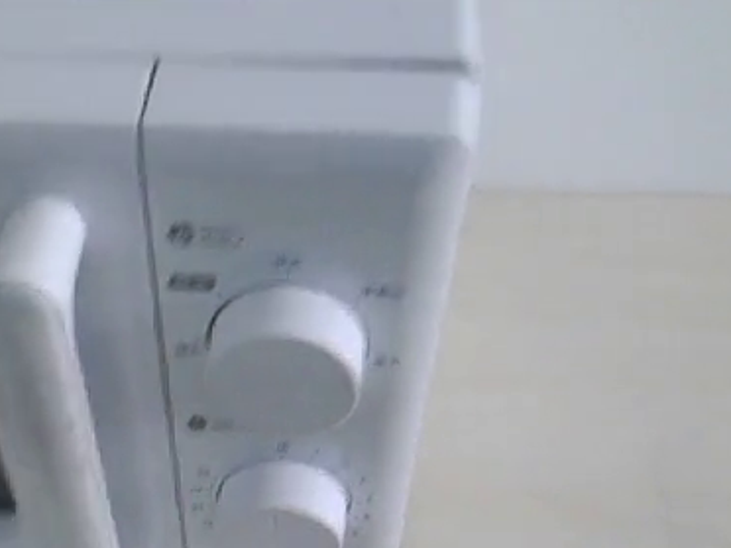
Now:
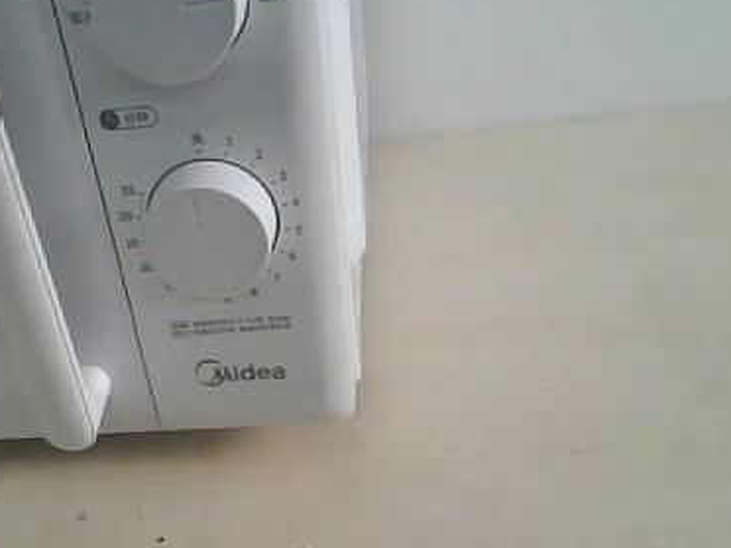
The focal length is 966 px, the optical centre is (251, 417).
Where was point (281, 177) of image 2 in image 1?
[360, 481]
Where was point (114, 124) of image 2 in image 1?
[201, 426]
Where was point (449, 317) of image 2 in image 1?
[466, 479]
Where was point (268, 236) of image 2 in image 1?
[342, 538]
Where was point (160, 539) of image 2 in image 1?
out of view
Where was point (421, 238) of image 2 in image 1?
[438, 361]
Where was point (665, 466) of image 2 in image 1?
out of view
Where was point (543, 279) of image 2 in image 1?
[557, 440]
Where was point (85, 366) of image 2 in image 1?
out of view
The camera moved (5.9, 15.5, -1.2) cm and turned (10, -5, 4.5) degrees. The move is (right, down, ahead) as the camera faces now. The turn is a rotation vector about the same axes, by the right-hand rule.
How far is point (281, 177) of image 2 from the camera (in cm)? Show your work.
Match in image 1: (360, 481)
Lens distortion: small
Without the rotation = (360, 481) rotated by (-10, 5, -4.5) degrees = (462, 644)
Shift in y = 644 − 177 = 467 px
Pixels from centre = 644 − 417 = 227 px
Depth = (focal length × move down − pixels from centre × move ahead) / shift = (966 × 15.5 − 227 × (-1.2)) / 467 = (14973 − (-272.4)) / 467 = 15245.4 / 467 = 32.6 cm
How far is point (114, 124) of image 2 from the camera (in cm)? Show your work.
Match in image 1: (201, 426)
Lens distortion: small
Without the rotation = (201, 426) rotated by (-10, 5, -4.5) degrees = (293, 597)
Shift in y = 597 − 124 = 473 px
Pixels from centre = 597 − 417 = 180 px
Depth = (focal length × move down − pixels from centre × move ahead) / shift = (966 × 15.5 − 180 × (-1.2)) / 473 = (14973 − (-216)) / 473 = 15189 / 473 = 32.1 cm
